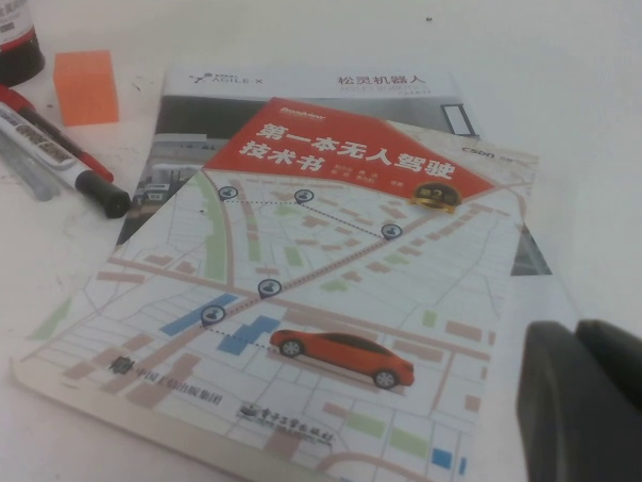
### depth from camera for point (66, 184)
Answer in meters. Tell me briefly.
Somewhere near 0.373 metres.

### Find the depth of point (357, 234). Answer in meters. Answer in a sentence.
Its depth is about 0.318 metres.

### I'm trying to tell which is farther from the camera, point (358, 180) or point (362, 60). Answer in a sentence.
Point (362, 60) is deeper.

